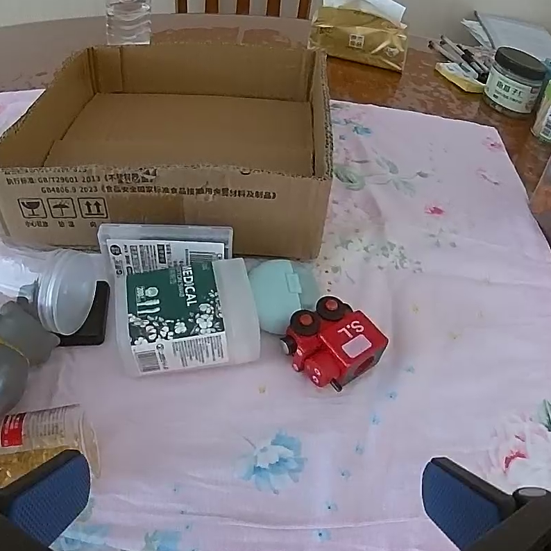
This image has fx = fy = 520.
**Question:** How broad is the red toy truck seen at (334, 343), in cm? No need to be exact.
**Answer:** I'd say 5 cm.

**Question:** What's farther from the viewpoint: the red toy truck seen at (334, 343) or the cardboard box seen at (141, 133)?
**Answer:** The cardboard box.

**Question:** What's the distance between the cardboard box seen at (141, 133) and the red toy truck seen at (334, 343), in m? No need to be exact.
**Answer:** Roughly 0.30 m in a straight line.

